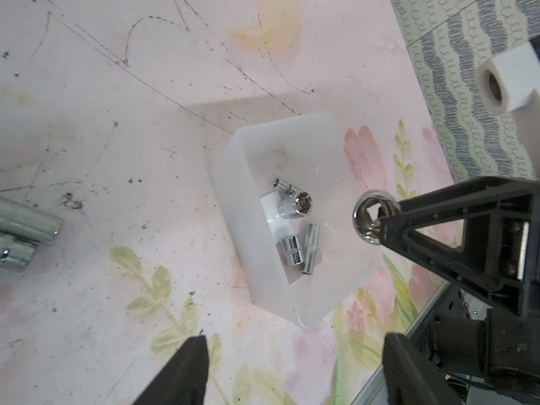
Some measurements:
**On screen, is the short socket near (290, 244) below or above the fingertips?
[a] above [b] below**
[a]

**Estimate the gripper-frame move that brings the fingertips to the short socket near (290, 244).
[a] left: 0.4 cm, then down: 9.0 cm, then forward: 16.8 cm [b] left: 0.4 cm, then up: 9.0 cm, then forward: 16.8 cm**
[a]

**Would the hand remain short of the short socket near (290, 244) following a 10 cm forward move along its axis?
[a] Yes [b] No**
[a]

